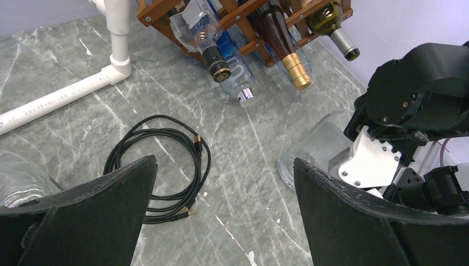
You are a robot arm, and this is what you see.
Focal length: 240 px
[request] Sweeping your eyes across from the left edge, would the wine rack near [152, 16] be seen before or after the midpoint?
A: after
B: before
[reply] B
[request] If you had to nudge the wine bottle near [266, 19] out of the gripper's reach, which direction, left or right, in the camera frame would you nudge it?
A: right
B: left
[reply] A
